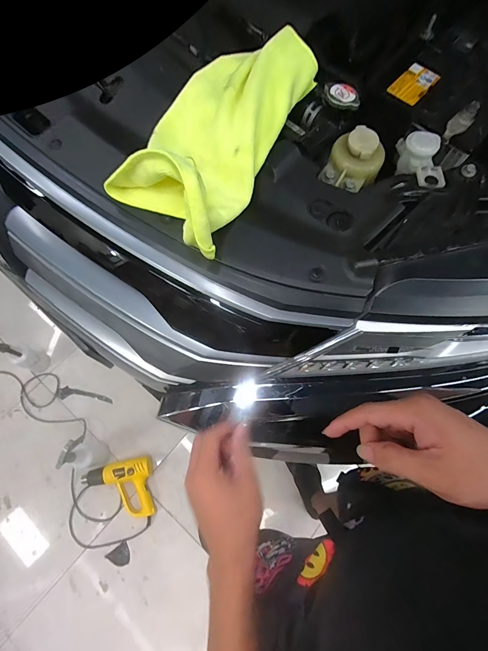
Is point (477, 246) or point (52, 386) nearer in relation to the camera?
point (477, 246)

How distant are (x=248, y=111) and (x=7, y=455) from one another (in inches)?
57.24

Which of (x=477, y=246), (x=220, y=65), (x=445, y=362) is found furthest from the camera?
(x=220, y=65)

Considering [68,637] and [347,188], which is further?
[68,637]

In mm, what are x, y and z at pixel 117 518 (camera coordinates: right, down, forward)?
(-460, 703, 1192)

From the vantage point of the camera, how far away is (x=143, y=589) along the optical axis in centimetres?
111.8

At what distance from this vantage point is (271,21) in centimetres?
54.3

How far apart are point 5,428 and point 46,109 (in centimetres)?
126.0

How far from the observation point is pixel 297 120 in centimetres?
51.1

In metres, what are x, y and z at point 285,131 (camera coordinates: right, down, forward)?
(0.061, -0.285, 0.481)

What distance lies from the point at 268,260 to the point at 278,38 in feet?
1.074

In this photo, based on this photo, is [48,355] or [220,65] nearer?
[220,65]

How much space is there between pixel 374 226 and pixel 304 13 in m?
0.422

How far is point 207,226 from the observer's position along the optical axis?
355 millimetres

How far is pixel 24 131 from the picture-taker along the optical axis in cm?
46.4

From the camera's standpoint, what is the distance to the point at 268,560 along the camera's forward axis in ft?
1.849

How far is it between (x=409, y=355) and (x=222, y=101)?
0.421m

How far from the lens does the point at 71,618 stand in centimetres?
113.9

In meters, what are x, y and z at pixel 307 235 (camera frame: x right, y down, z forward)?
(0.080, -0.114, 0.416)

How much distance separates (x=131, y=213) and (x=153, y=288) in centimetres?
10.0

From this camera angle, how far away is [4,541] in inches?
45.44

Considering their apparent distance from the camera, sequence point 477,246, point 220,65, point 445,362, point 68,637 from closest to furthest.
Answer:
point 477,246, point 445,362, point 220,65, point 68,637

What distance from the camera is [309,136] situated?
1.592 feet
